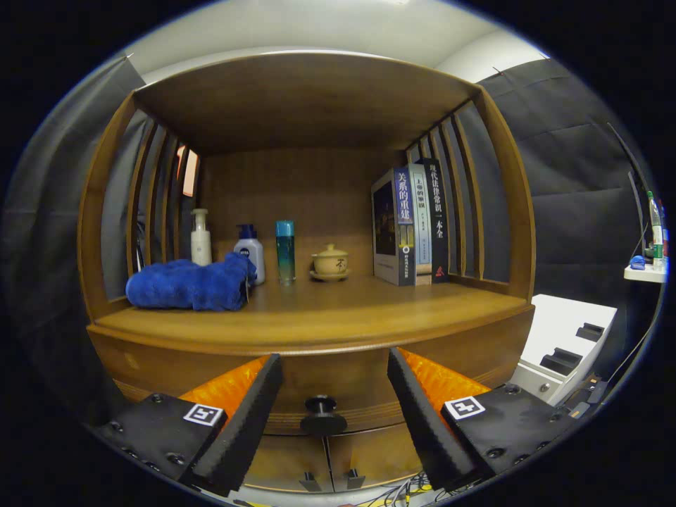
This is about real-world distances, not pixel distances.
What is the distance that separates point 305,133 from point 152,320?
503 mm

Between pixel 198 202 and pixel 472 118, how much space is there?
1.522 m

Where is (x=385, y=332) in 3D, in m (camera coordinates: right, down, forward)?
(0.045, 0.083, 0.200)

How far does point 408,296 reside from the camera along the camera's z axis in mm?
324

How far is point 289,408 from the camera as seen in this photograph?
0.166 meters

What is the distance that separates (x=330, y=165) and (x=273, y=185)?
15.4 centimetres

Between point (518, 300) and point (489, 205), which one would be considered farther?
point (489, 205)

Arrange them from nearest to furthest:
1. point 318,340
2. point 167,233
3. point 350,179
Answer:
point 318,340
point 167,233
point 350,179

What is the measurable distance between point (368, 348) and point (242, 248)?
36.7 centimetres

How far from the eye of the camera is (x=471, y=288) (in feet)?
1.107

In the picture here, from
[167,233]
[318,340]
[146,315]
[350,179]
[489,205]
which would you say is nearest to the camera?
[318,340]

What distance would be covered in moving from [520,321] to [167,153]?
2.165 feet

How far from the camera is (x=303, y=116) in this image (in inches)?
14.93

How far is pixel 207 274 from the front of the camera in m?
0.257

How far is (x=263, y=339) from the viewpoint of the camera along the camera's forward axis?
187 mm

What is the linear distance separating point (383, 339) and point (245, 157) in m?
0.566

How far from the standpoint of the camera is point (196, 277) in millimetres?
247

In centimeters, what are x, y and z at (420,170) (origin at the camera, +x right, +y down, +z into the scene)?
(15.9, -18.5, 39.9)

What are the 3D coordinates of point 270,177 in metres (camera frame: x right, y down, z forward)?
(-0.166, -0.218, 0.525)

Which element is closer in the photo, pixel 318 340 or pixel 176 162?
pixel 318 340

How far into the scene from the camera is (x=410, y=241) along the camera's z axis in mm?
403

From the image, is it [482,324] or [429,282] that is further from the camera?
[429,282]

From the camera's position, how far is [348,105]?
13.70 inches
